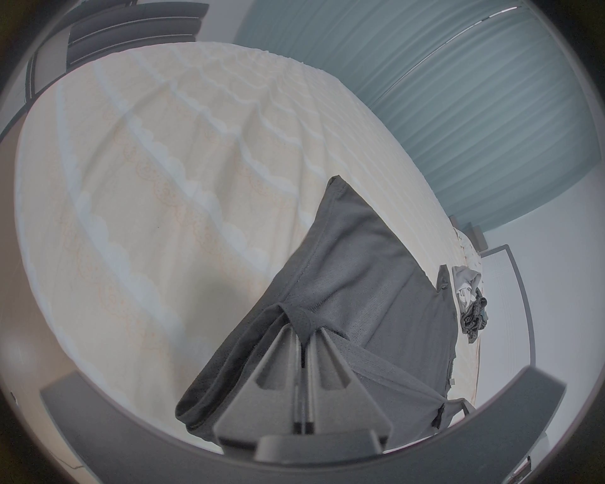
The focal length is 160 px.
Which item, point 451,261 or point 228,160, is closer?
point 228,160

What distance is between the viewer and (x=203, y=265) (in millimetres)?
101

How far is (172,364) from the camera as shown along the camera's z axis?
0.223ft

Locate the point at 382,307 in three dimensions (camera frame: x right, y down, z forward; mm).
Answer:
(99, 80, 180)

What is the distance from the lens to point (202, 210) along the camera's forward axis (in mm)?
112

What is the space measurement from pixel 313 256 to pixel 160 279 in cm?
11.8

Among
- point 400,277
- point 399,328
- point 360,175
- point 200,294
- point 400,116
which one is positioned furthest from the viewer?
point 400,116

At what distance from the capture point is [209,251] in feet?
0.350

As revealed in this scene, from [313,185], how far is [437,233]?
66.6cm

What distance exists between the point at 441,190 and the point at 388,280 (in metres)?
1.691

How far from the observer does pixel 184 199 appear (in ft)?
0.351

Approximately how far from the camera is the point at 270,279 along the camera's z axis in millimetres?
125

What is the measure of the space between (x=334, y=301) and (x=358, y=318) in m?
0.038

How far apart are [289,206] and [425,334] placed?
0.327 metres

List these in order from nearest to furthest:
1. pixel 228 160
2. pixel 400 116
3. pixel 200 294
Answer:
pixel 200 294 → pixel 228 160 → pixel 400 116

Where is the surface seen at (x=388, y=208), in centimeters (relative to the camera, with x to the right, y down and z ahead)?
(17.6, -6.8, 30.7)

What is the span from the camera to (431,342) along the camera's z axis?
23.6 centimetres

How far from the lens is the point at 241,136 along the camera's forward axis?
158mm

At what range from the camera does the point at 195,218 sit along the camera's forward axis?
0.353ft

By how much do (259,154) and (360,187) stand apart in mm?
180

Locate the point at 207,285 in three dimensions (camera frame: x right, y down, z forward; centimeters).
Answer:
(-6.3, 2.9, 9.9)

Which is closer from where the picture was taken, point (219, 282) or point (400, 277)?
point (219, 282)
